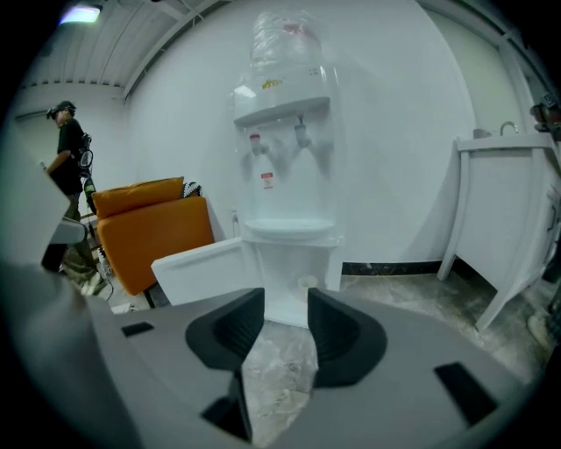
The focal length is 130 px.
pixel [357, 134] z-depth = 50.0 cm
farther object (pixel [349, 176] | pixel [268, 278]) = pixel [349, 176]
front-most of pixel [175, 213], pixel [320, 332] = pixel [320, 332]
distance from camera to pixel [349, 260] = 70.1 cm
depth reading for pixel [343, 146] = 24.1 cm
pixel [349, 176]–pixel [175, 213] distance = 97.8 cm
